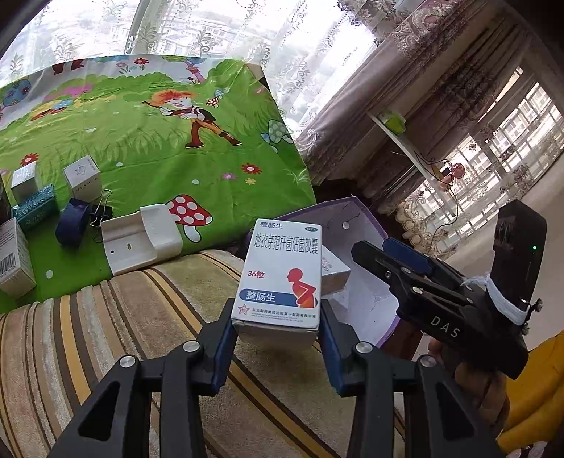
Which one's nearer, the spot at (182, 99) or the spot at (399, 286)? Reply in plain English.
Depth-wise, of the spot at (182, 99) and the spot at (399, 286), the nearer is the spot at (399, 286).
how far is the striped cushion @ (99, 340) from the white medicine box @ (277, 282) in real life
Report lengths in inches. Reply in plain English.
Going straight from the white medicine box @ (277, 282) to the striped cushion @ (99, 340) covers 4.6 inches.
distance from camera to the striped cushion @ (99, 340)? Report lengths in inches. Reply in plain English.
The picture puts the striped cushion @ (99, 340) at a depth of 3.5 inches.
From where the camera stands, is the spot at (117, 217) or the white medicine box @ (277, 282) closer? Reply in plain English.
Looking at the spot at (117, 217) and the white medicine box @ (277, 282), what sits nearer the lens is the white medicine box @ (277, 282).
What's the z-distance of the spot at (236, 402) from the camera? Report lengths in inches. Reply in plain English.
The distance between the camera and the spot at (236, 402) comes out to 3.5 inches.
